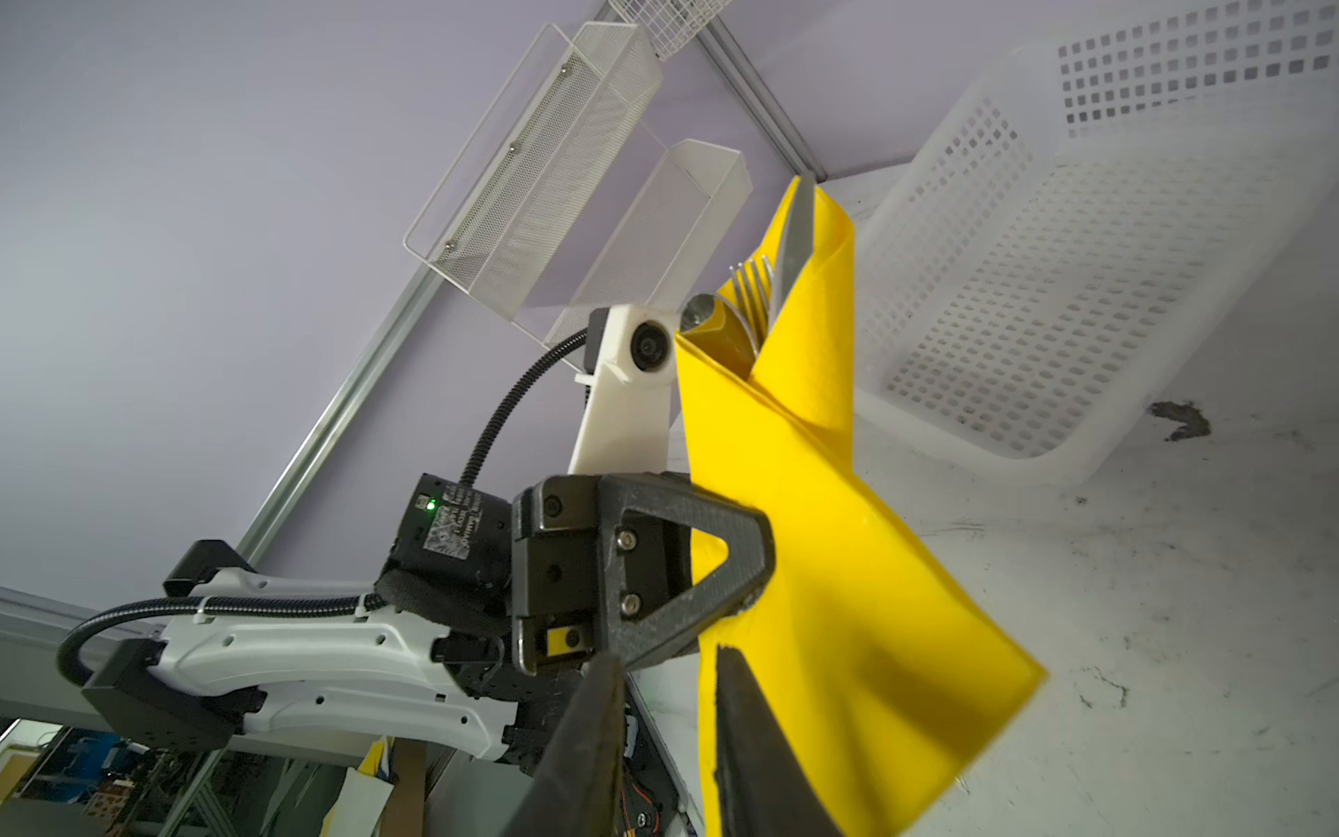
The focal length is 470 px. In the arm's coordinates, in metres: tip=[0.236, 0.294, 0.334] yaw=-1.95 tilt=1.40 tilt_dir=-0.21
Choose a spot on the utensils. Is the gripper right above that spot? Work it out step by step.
Utensils: at (754, 286)
Spot straight below the gripper: (786, 728)
Gap right in the picture ≈ 0.043 m, after correcting for the viewing angle (in raw pixels, the point is left of the landing spot)
Gap up in the picture ≈ 0.099 m
Picture right, in the arm's axes = (cos(yaw), sin(yaw)) = (cos(-1.95), sin(-1.95)) = (-0.370, -0.929)
Picture up, in the arm's axes = (-sin(yaw), cos(yaw)) = (0.929, -0.370)
Move = gap right × picture right + gap up × picture up = 0.043 × (-0.370, -0.929) + 0.099 × (0.929, -0.370) = (0.076, -0.077) m
New position = tip + move = (0.236, 0.294) + (0.076, -0.077) = (0.312, 0.217) m
Distance to move = √(0.076² + (-0.077)²) = 0.108 m
Lined up (within 0.02 m)? 0.108 ≥ 0.02, so no
